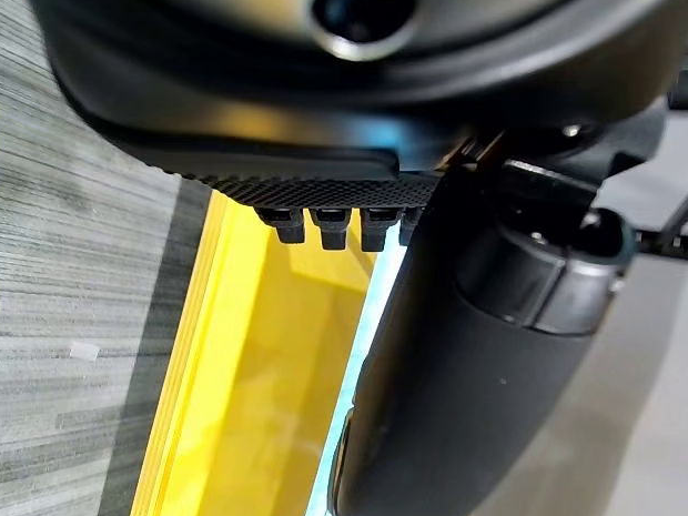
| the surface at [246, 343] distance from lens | 56 centimeters. |
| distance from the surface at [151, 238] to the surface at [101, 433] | 36 centimeters. |
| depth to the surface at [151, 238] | 59 centimeters. |
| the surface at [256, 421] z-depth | 59 centimeters. |
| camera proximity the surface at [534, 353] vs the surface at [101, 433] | The surface at [534, 353]. |
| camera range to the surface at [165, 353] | 65 centimeters. |
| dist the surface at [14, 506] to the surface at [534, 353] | 80 centimeters. |
